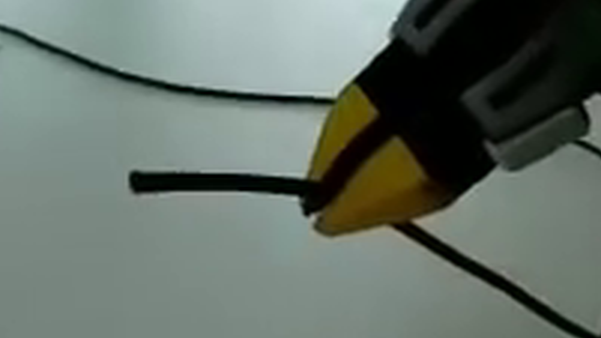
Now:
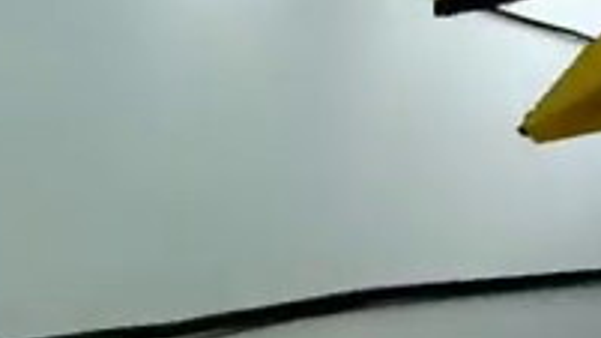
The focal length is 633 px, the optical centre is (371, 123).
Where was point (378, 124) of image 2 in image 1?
[105, 307]
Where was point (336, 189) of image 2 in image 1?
out of view
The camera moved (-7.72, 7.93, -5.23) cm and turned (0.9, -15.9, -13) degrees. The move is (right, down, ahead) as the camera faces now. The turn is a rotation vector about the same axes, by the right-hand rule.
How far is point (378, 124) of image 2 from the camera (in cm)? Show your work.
In image 1: (105, 307)
Lens distortion: too large to triangulate
Depth by eye: about 39.2 cm
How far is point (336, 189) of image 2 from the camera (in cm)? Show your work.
In image 1: out of view, so can't triangulate
Depth by eye: about 33.0 cm
